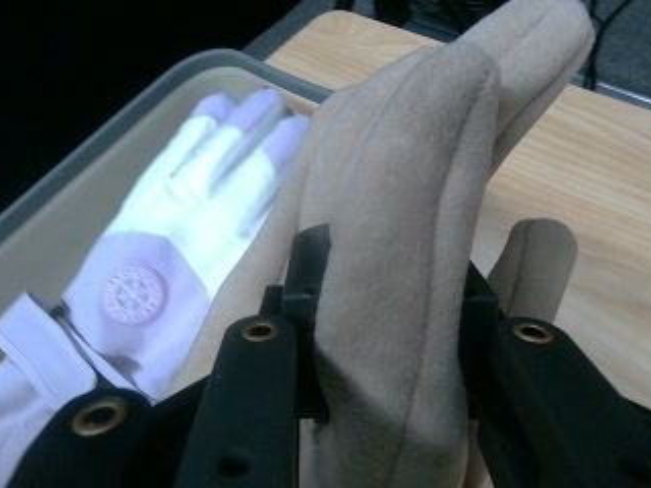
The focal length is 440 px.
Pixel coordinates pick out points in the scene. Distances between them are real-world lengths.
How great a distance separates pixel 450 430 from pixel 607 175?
0.264 metres

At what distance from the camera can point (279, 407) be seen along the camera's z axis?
2.23 inches

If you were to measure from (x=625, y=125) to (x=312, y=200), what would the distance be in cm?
28.7

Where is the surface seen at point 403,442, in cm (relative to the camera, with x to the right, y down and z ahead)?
(1.3, 3.3, 7.4)

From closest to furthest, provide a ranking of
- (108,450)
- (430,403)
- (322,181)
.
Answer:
(108,450) → (430,403) → (322,181)

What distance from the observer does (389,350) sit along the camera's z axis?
0.241ft

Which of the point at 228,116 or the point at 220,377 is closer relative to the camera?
the point at 220,377

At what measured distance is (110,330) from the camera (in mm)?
217

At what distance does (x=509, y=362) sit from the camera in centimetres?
6.6

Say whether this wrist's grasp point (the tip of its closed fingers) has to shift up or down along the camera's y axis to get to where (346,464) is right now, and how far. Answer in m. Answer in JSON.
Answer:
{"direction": "down", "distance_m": 0.032}

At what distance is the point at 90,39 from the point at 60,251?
1.782 feet

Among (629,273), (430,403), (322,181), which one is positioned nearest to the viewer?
(430,403)

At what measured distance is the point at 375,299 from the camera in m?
0.073

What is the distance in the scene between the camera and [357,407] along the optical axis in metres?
0.075

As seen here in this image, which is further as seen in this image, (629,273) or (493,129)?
(629,273)

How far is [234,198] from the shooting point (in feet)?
0.763

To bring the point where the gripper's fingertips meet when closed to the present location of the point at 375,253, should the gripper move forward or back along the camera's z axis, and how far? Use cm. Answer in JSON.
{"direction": "back", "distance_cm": 3.9}

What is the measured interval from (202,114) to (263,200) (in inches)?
2.94

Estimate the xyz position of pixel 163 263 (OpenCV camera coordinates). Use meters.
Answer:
(-0.082, 0.010, 0.226)

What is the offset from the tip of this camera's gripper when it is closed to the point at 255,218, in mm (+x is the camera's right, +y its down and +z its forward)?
(-46, -20, 118)

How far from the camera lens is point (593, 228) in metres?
0.259

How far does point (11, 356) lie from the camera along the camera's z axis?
214mm

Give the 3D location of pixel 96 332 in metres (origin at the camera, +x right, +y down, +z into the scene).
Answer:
(-0.112, 0.044, 0.217)

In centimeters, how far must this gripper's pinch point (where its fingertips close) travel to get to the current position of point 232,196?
13.7

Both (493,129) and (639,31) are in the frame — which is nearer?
(493,129)

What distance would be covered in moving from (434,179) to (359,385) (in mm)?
37

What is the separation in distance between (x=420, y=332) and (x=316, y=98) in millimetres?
203
